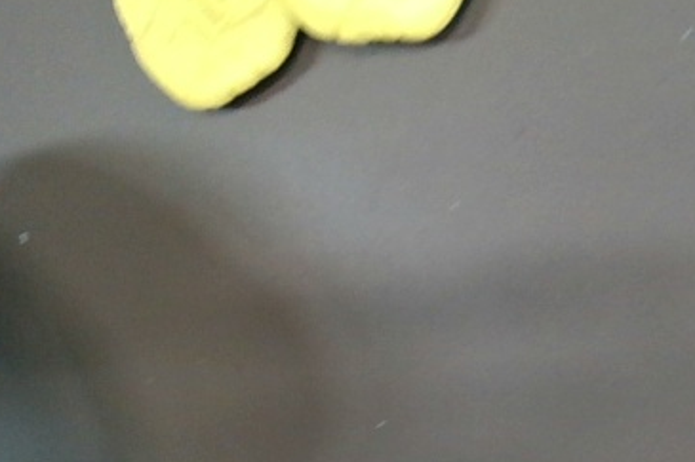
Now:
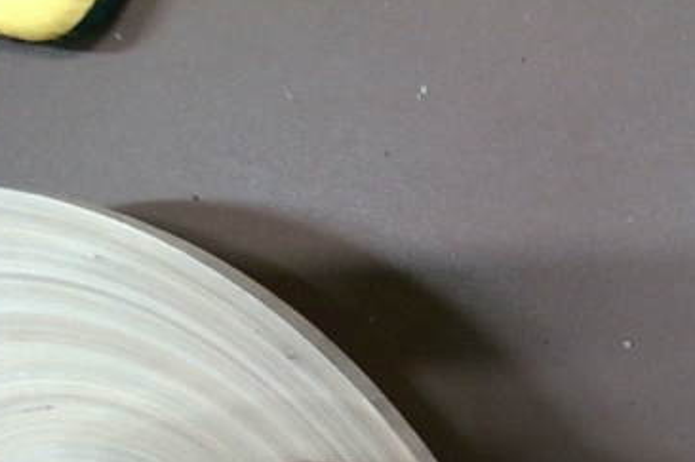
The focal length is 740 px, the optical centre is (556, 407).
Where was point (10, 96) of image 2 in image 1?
[386, 82]
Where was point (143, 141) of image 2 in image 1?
[483, 99]
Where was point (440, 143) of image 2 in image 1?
out of view
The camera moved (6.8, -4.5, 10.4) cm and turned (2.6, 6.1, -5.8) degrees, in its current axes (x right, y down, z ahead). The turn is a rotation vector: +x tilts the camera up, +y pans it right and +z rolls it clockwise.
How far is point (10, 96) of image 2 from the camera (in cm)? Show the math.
Same point in image 1: (386, 82)
Lens distortion: too large to triangulate
Estimated depth ≈ 22.0 cm
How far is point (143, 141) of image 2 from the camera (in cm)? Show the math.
Same point in image 1: (483, 99)
Lens distortion: small
Corrected for the turn = (483, 99) rotated by (-2.6, -6.1, 5.8) degrees = (434, 124)
Parallax in x = 434 - 143 = 291 px
Pixels from centre = 434 - 556 = -122 px
Depth = (focal length * move right - pixels from centre * move ahead) / parallax = (740 * 6.8 - (-122) * 10.4) / 291 = (5032 - (-1268.8)) / 291 = 6300.8 / 291 = 21.7 cm
